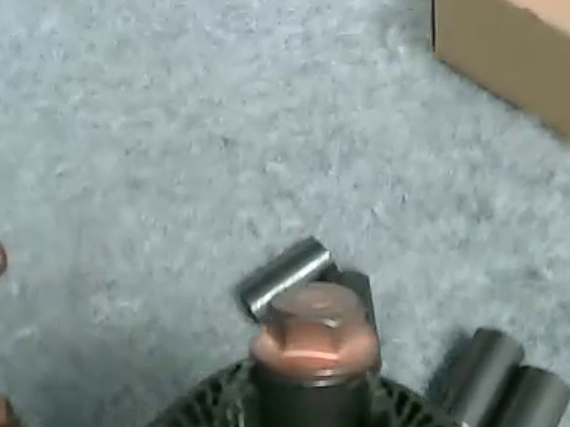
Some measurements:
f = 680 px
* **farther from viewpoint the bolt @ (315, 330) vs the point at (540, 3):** the point at (540, 3)
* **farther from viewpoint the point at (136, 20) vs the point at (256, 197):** the point at (136, 20)
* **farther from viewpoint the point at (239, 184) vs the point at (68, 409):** the point at (239, 184)
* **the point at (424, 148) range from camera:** 10.8 inches
